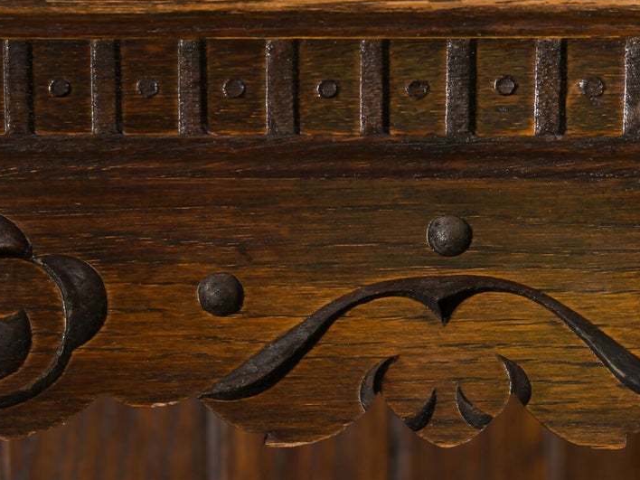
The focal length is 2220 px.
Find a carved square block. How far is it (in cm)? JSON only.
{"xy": [505, 89], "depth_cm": 61.7}
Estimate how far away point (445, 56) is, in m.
0.616
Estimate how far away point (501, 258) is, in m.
0.623
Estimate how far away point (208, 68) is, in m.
0.618
